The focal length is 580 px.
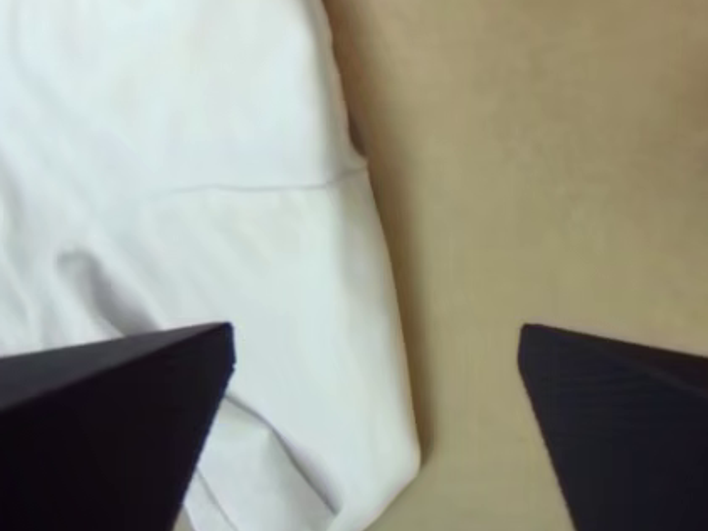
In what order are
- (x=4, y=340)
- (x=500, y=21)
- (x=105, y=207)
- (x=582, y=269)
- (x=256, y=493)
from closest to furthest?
(x=500, y=21)
(x=582, y=269)
(x=105, y=207)
(x=256, y=493)
(x=4, y=340)

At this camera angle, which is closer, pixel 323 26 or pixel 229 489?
pixel 323 26

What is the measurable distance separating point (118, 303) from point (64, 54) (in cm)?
11.6

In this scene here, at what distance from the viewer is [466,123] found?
15.6cm

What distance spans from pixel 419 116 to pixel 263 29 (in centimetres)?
5.5

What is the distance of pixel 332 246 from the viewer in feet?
0.63

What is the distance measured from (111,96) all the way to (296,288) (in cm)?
10.1

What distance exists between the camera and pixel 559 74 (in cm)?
13.9

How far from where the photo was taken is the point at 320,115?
171mm

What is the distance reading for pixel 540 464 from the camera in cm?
20.8

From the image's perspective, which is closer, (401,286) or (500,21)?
(500,21)

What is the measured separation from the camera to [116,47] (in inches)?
7.39

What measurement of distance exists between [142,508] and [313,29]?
134 mm

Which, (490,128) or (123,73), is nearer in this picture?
(490,128)

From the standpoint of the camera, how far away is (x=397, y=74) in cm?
15.6

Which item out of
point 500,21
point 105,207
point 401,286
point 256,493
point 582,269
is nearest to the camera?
point 500,21

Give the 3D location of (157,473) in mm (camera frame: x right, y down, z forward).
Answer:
(-31, 33, 83)

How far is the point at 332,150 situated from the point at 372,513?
0.17 meters

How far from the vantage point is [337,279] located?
19.7 centimetres

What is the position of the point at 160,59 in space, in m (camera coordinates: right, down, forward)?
(-0.068, -0.070, 0.183)

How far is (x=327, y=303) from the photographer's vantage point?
204 mm

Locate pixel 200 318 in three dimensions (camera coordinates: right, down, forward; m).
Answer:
(-0.064, 0.023, 0.236)

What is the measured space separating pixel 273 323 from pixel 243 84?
3.57 inches
